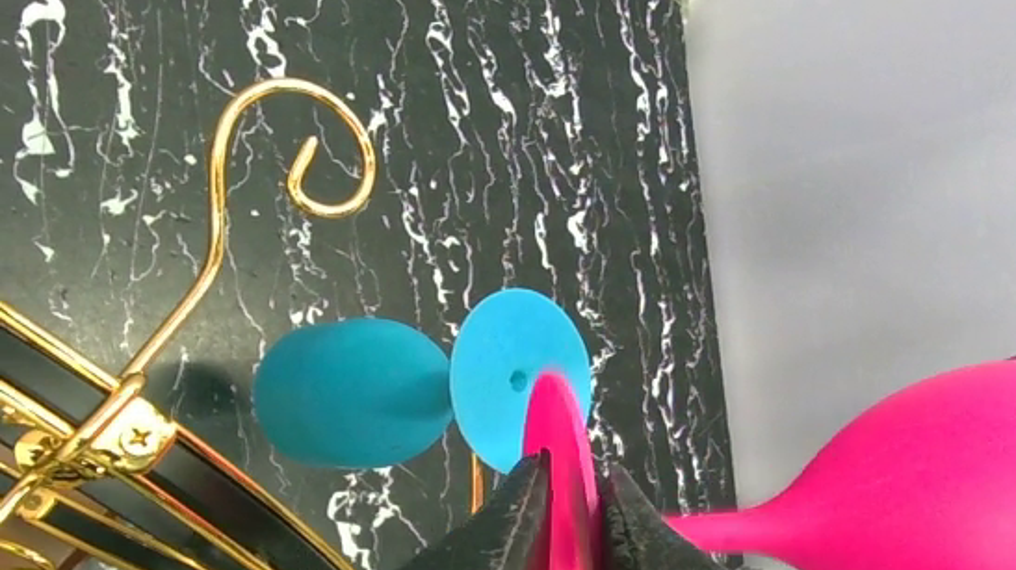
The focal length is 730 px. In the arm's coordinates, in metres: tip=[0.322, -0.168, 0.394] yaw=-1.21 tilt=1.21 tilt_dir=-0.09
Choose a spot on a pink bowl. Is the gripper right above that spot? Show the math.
Pink bowl: at (1003, 492)
Where the gripper would land: (63, 472)
Error right in the image ~ 0.068 m
Error up in the image ~ -0.003 m
Image right, in the arm's axes = (cos(yaw), sin(yaw)) = (cos(-1.21), sin(-1.21)) = (0.353, -0.936)
Image up, in the arm's axes = (-sin(yaw), cos(yaw)) = (0.936, 0.353)
Move = error right * image right + error up * image up = 0.068 * (0.353, -0.936) + (-0.003) * (0.936, 0.353) = (0.021, -0.065) m
New position = tip + move = (0.322, -0.168) + (0.021, -0.065) = (0.343, -0.233) m
Length of the move = sqrt(0.021**2 + (-0.065)**2) = 0.068 m
Lined up (within 0.02 m)? 0.068 >= 0.02, so no
